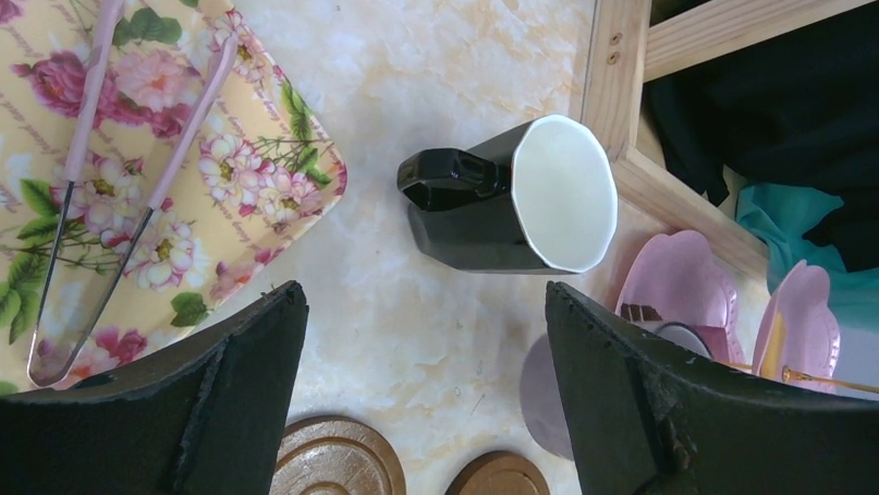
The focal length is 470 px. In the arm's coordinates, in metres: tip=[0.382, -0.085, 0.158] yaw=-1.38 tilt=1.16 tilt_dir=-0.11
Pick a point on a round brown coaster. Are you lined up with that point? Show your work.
Round brown coaster: pixel (334, 457)
Spot straight below the gripper: (283, 307)
Error right in the image ≈ 0.034 m
Error up in the image ≈ -0.082 m
Image right, in the arm's axes = (cos(yaw), sin(yaw)) = (cos(-1.38), sin(-1.38)) = (0.190, -0.982)
Image up, in the arm's axes = (-sin(yaw), cos(yaw)) = (0.982, 0.190)
Move = error right * image right + error up * image up = 0.034 * (0.190, -0.982) + (-0.082) * (0.982, 0.190) = (-0.074, -0.049) m
Target = tip + move = (0.382, -0.085) + (-0.074, -0.049) = (0.308, -0.134) m
Length of the move = sqrt((-0.074)^2 + (-0.049)^2) = 0.089 m
Lined up (within 0.02 m)? 0.089 >= 0.02, so no
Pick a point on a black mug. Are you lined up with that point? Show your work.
Black mug: pixel (511, 210)
Spot straight below the gripper: (283, 307)
Error right in the image ≈ 0.072 m
Error up in the image ≈ 0.045 m
Image right, in the arm's axes = (cos(yaw), sin(yaw)) = (cos(-1.38), sin(-1.38)) = (0.190, -0.982)
Image up, in the arm's axes = (-sin(yaw), cos(yaw)) = (0.982, 0.190)
Move = error right * image right + error up * image up = 0.072 * (0.190, -0.982) + 0.045 * (0.982, 0.190) = (0.058, -0.062) m
Target = tip + move = (0.382, -0.085) + (0.058, -0.062) = (0.440, -0.147) m
Length of the move = sqrt(0.058^2 + (-0.062)^2) = 0.085 m
Lined up (within 0.02 m)? 0.085 >= 0.02, so no
